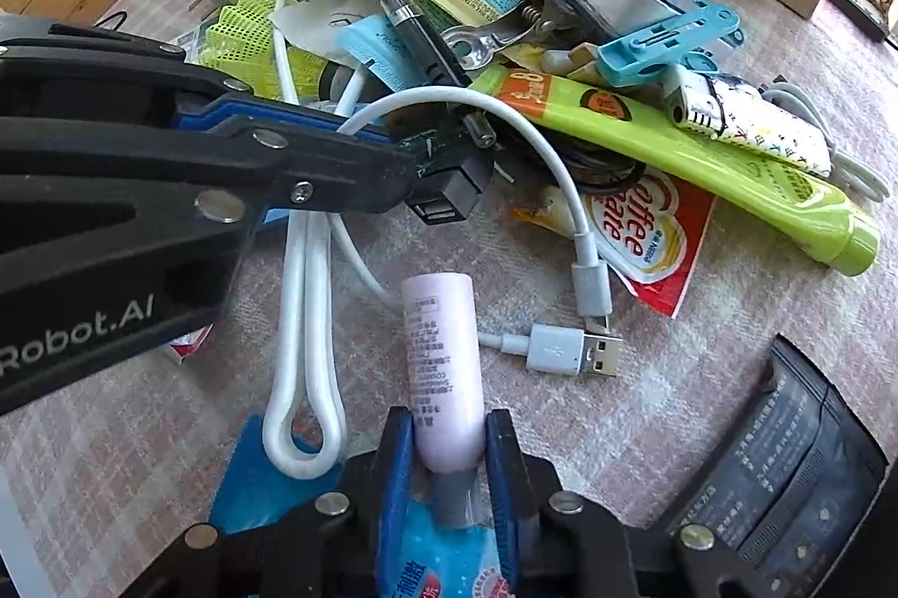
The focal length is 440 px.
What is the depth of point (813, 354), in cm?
11.5
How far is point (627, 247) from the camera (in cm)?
12.8
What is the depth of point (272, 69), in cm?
14.7
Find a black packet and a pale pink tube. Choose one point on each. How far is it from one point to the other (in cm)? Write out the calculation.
Black packet: pixel (781, 465), depth ~ 9.9 cm
Pale pink tube: pixel (441, 360), depth ~ 11.3 cm
Difference across the image ~ 10.9 cm
Depth difference = 11.3 - 9.9 = 1.4 cm
Total distance = sqrt(difference across the image**2 + depth difference**2) = sqrt(10.9**2 + 1.4**2) = 11.0 cm
